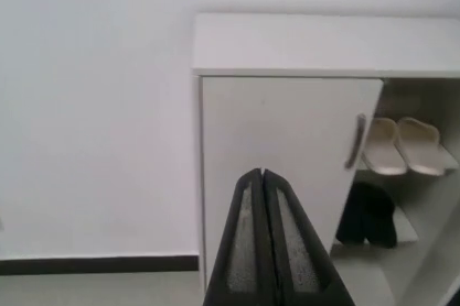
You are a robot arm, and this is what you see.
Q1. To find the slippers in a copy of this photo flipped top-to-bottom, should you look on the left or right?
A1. right

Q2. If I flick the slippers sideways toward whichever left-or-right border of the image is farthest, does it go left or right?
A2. left

